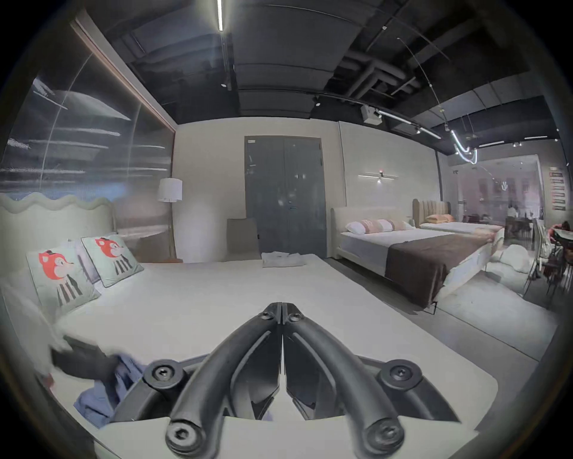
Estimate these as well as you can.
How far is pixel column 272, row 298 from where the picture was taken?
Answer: Somewhere near 69.4 cm.
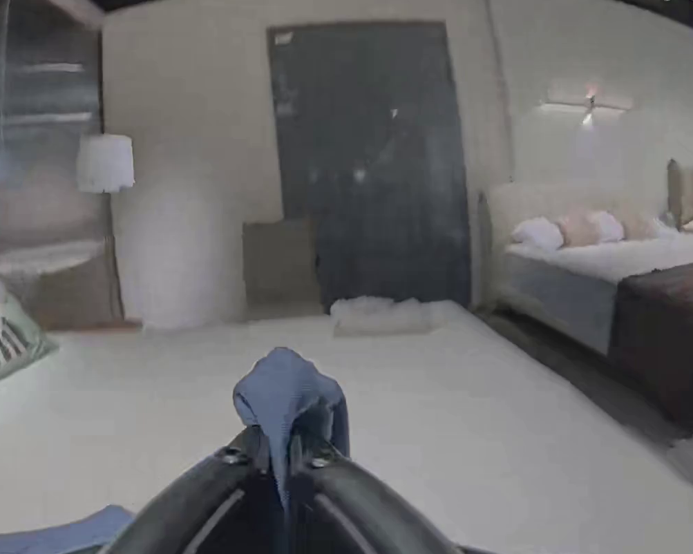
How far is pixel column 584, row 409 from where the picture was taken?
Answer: Somewhere near 64.1 cm.
